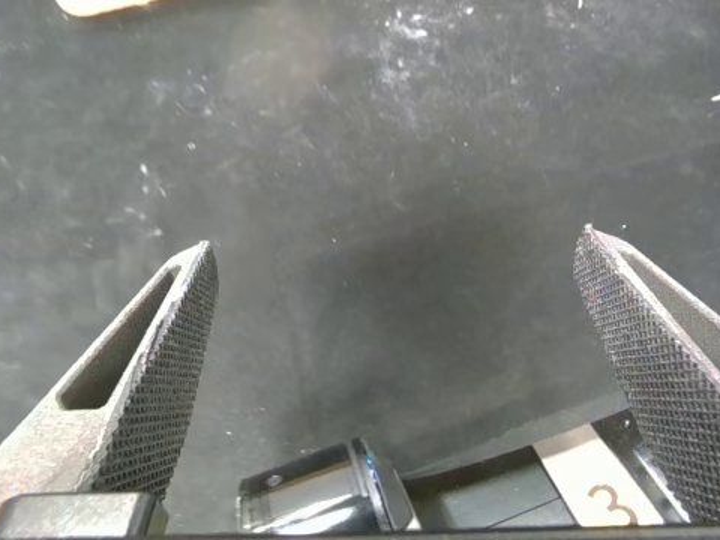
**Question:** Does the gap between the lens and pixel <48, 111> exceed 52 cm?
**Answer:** No.

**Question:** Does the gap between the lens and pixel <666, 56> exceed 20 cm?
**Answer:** Yes.

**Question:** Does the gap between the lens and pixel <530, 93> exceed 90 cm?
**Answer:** No.

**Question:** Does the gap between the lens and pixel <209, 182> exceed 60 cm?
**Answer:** No.

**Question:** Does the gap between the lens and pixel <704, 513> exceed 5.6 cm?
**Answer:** Yes.

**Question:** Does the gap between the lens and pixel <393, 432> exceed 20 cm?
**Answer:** Yes.

